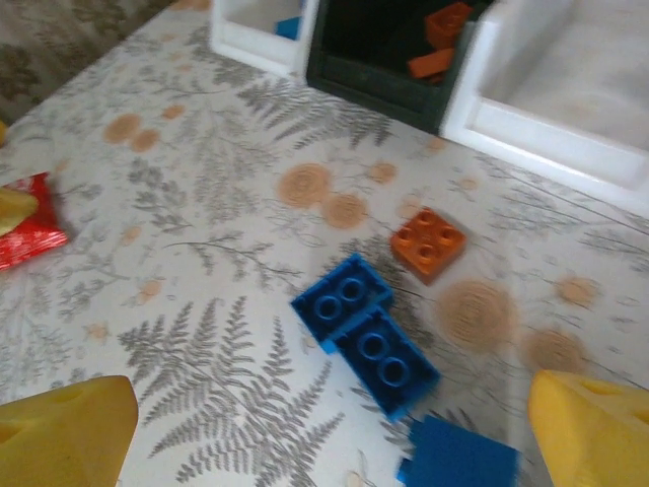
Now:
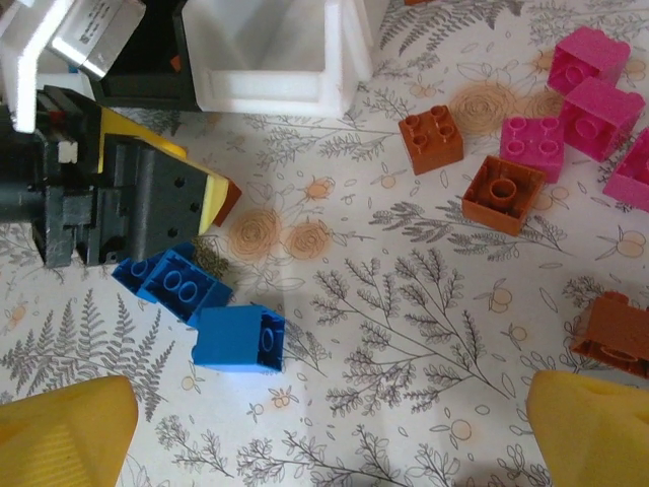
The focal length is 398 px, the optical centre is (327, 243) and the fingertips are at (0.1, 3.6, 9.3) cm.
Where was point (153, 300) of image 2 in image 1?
[334, 355]
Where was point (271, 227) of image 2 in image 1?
[501, 317]
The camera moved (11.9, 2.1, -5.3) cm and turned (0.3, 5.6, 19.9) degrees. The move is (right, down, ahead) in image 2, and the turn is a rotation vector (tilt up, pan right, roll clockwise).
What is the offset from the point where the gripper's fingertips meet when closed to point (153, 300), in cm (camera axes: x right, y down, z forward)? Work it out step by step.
Match in image 1: (334, 355)
Lens distortion: small
Without the rotation = (334, 355) rotated by (-0.3, -5.6, -19.9) degrees = (334, 355)
Parallax in x = 334 - 153 = 181 px
Pixels from centre = 334 - 327 = 7 px
Depth = (focal length · move right - pixels from centre · move ahead) / parallax = (398 · 11.9 - 7 · (-5.3)) / 181 = (4736.2 - (-37.1)) / 181 = 4773.3 / 181 = 26.4 cm
Right of the camera = (x - centre x) · depth / focal length = (153 - 327) · 26.4 / 398 = -11.5 cm
Down from the camera = (y - centre y) · depth / focal length = (300 - 243) · 26.4 / 398 = 3.8 cm
From the fingertips = (right, down, depth) - fingertips = (-11.5, 3.8, 26.4) - (0.1, 3.6, 9.3) = (-11.6, 0.2, 17.1) cm
If I closed now, would that point be between the fingertips? no
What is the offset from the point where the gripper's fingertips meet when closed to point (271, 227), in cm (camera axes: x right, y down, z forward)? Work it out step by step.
Match in image 1: (501, 317)
Lens distortion: small
Without the rotation = (501, 317) rotated by (-0.3, -5.6, -19.9) degrees = (472, 261)
Parallax in x = 472 - 271 = 201 px
Pixels from centre = 472 - 327 = 145 px
Depth = (focal length · move right - pixels from centre · move ahead) / parallax = (398 · 11.9 - 145 · (-5.3)) / 201 = (4736.2 - (-768.5)) / 201 = 5504.7 / 201 = 27.4 cm
Right of the camera = (x - centre x) · depth / focal length = (271 - 327) · 27.4 / 398 = -3.9 cm
Down from the camera = (y - centre y) · depth / focal length = (227 - 243) · 27.4 / 398 = -1.1 cm
From the fingertips = (right, down, depth) - fingertips = (-3.9, -1.1, 27.4) - (0.1, 3.6, 9.3) = (-4.0, -4.7, 18.1) cm
If I closed now, would that point be between the fingertips? no
